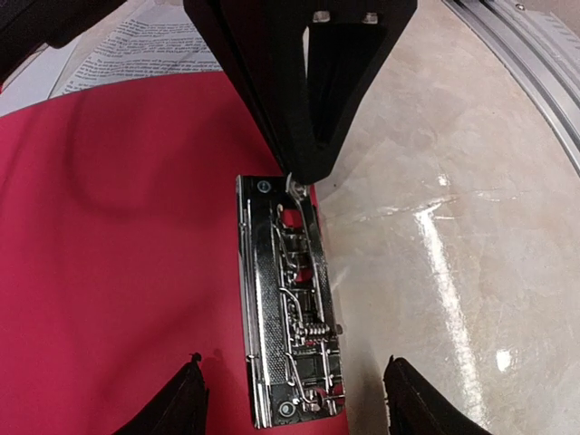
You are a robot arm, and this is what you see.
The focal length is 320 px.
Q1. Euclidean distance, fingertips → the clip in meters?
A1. 0.022 m

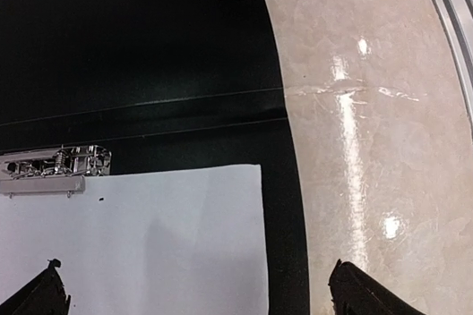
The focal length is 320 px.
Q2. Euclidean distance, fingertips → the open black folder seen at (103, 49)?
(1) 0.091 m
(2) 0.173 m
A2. (2)

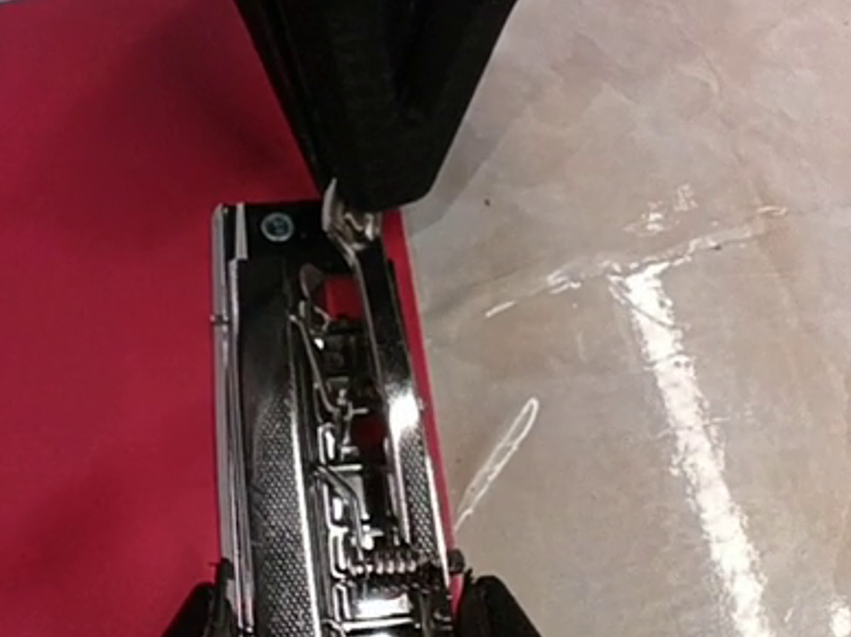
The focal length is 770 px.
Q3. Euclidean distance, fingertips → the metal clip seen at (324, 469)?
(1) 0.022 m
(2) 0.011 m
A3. (1)

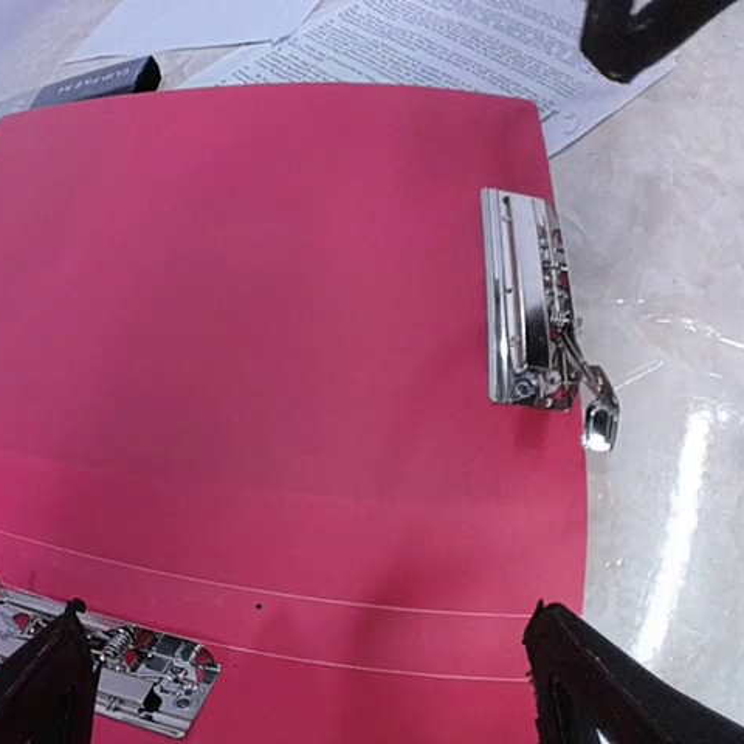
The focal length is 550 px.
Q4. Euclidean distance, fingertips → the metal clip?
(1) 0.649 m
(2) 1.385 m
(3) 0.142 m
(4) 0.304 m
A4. (3)

